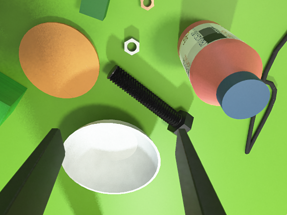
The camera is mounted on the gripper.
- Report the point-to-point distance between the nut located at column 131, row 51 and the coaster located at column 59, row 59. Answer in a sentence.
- The nut located at column 131, row 51 and the coaster located at column 59, row 59 sit about 3.3 inches from each other.
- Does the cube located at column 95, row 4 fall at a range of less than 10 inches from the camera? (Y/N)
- Y
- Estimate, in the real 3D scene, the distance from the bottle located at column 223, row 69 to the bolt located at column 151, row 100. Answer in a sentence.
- The direct distance between the bottle located at column 223, row 69 and the bolt located at column 151, row 100 works out to 4.5 inches.
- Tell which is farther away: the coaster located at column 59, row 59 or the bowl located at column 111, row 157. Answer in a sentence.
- Of the coaster located at column 59, row 59 and the bowl located at column 111, row 157, the one sitting further away is the bowl.
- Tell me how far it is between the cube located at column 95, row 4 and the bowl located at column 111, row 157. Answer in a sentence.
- The distance separating the cube located at column 95, row 4 and the bowl located at column 111, row 157 is roughly 8.5 inches.
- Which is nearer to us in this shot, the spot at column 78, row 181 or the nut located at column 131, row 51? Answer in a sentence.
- For the spot at column 78, row 181 versus the nut located at column 131, row 51, closer to the camera is the nut located at column 131, row 51.
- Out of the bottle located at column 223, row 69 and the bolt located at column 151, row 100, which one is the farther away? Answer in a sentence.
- Between the bolt located at column 151, row 100 and the bottle located at column 223, row 69, the one that lies farther from the camera is the bolt.
